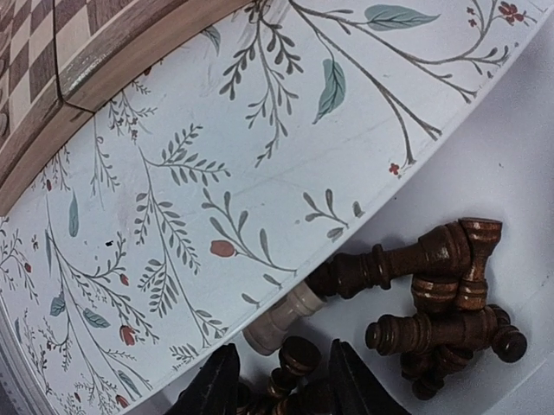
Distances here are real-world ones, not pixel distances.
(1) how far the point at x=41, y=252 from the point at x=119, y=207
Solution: 0.09m.
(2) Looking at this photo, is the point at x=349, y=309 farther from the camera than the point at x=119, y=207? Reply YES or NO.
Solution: NO.
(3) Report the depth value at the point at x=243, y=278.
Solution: 0.12m.
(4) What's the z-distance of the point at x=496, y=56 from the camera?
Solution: 0.09m.
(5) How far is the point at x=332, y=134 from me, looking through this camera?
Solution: 0.11m.
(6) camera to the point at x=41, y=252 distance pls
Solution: 0.15m.
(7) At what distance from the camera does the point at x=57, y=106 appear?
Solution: 0.12m.
